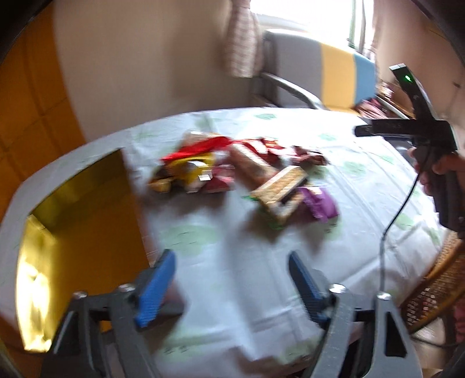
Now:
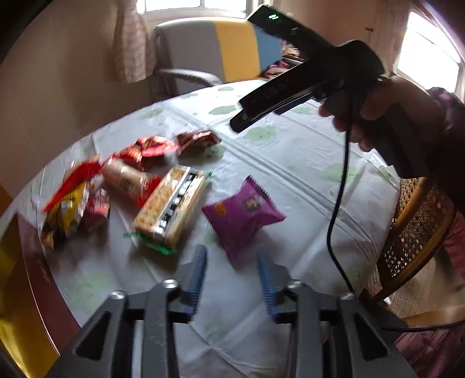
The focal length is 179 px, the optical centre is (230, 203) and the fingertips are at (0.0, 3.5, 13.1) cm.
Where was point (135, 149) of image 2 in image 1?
[258, 143]
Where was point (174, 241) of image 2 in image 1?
[283, 222]
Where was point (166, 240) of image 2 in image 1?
[277, 218]
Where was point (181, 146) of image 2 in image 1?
[298, 156]
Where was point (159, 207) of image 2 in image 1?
[277, 193]
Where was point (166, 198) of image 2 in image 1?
[283, 188]
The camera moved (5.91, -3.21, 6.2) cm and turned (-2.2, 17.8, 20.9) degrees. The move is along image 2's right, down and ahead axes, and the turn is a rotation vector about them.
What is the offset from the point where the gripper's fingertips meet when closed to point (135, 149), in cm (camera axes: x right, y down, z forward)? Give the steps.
Same point in image 1: (258, 143)
Lens distortion: too large to triangulate
Depth ≈ 23.2 cm
Right of the camera ≈ -14.3 cm
Down from the camera ≈ -8.0 cm
From the fingertips = (right, down, depth) - fingertips = (-14.3, -8.0, 23.2) - (0.0, 3.5, 13.1) = (-14.3, -11.5, 10.1) cm
Would the fingertips close on that exact spot? no
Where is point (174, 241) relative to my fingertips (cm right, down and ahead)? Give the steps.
Same point in image 1: (283, 222)
Lens distortion: too large to triangulate
Depth ≈ 16.1 cm
Right of the camera ≈ -5.3 cm
Down from the camera ≈ 3.7 cm
From the fingertips = (right, down, depth) - fingertips = (-5.3, 3.7, 16.1) - (0.0, 3.5, 13.1) = (-5.3, 0.2, 3.0) cm
Would the fingertips close on that exact spot? no
